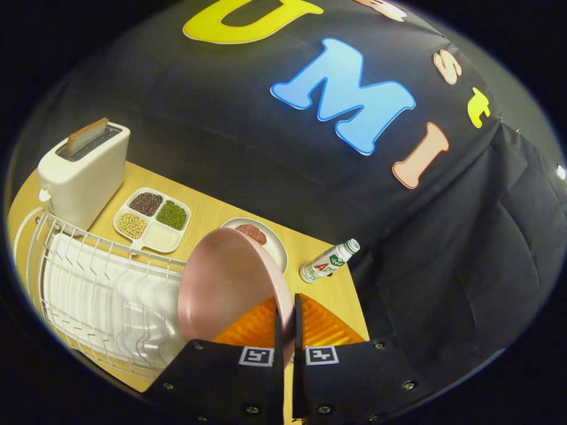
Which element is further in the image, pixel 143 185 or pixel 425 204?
pixel 425 204

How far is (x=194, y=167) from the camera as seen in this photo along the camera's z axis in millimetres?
502

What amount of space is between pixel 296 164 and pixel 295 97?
0.22m

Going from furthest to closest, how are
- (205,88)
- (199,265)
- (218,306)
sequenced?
(205,88)
(199,265)
(218,306)

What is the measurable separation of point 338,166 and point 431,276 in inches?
26.74

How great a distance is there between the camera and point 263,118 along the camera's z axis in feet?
1.43

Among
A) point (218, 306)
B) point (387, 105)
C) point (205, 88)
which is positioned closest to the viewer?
point (218, 306)

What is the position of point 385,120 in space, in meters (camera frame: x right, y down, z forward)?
(0.293, -0.315, 0.446)

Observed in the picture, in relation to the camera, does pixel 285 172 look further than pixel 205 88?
Yes

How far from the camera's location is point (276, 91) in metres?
0.39

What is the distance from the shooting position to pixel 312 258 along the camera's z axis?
628 mm

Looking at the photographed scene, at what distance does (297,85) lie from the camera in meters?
0.38

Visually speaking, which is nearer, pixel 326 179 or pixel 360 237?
pixel 326 179

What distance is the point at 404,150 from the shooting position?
0.52 meters

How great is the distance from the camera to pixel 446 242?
61.5 centimetres

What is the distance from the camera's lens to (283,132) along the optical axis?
0.47 meters

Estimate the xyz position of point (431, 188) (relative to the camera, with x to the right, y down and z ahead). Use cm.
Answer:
(62.5, -12.9, 64.2)

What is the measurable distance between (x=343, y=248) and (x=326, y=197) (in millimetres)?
244

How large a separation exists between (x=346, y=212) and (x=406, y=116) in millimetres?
448

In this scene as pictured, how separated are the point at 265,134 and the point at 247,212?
278 millimetres

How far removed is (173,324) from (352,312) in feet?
1.70

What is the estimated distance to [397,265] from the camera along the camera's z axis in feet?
2.51

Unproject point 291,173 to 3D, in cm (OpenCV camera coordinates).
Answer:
(2.3, -13.1, 55.9)
